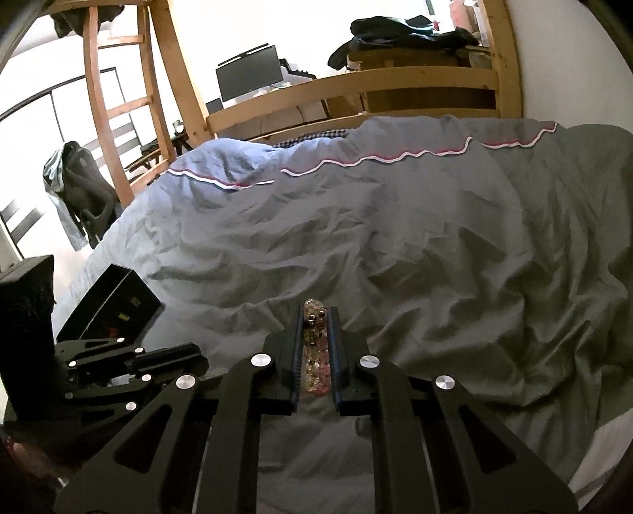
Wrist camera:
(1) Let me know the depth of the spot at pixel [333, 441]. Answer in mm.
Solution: Around 128 mm.
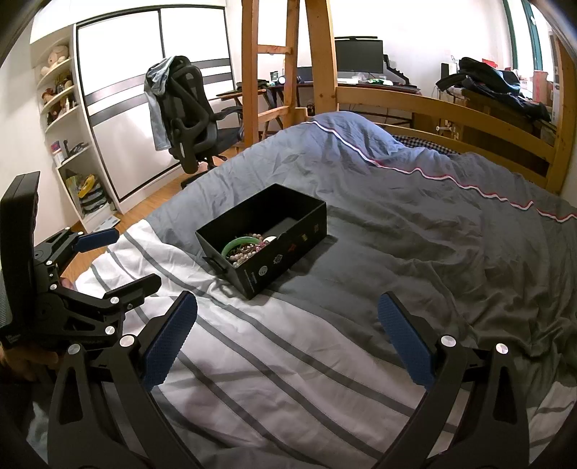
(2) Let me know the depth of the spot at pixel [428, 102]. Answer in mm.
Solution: Around 582 mm.
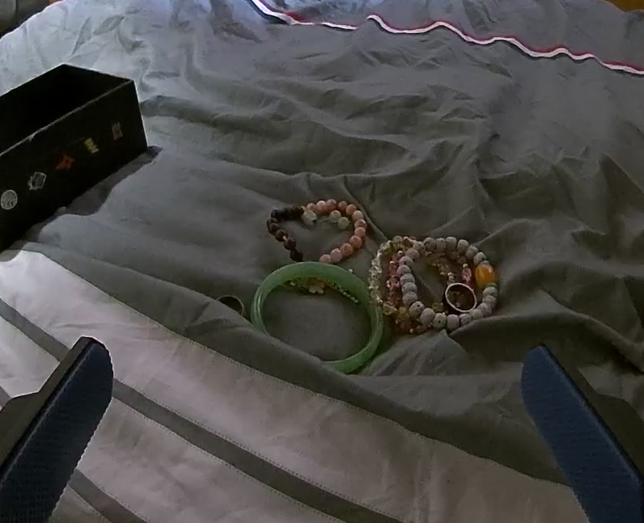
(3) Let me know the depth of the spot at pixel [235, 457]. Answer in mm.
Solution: Around 205 mm.
